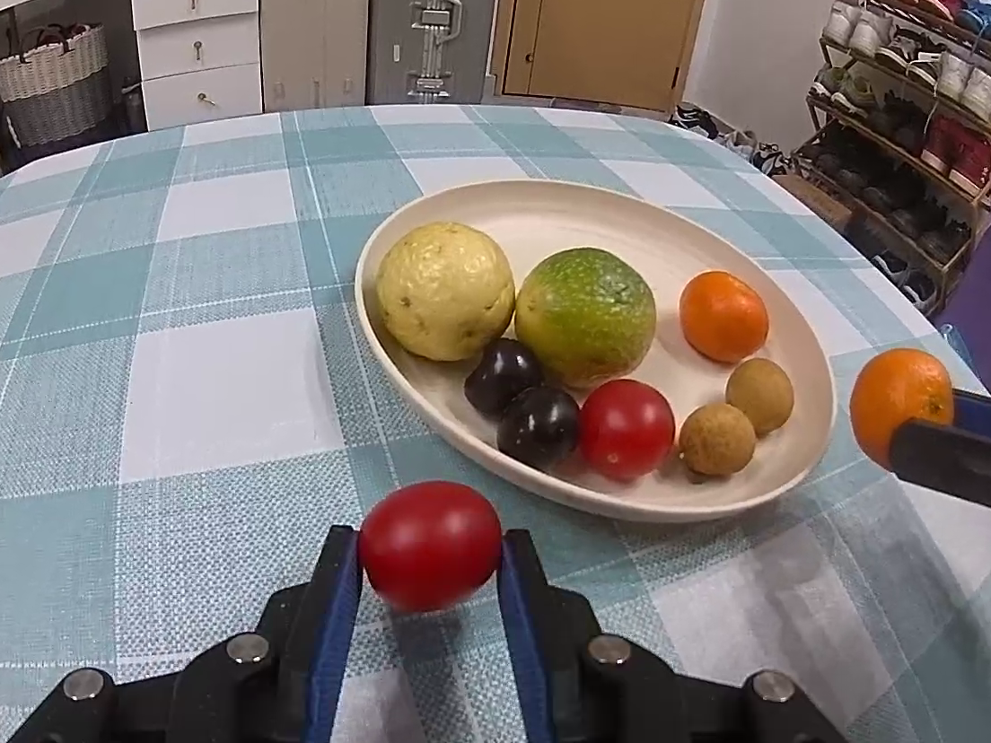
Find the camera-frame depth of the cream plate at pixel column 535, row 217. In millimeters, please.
I'd say 266 millimeters.

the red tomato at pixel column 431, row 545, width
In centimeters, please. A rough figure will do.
Best guess: 3 centimeters.

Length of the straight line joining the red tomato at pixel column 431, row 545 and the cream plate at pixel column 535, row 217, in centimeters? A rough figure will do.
Looks like 21 centimeters.

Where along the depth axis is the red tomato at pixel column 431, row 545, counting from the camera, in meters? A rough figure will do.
0.11 meters from the camera.

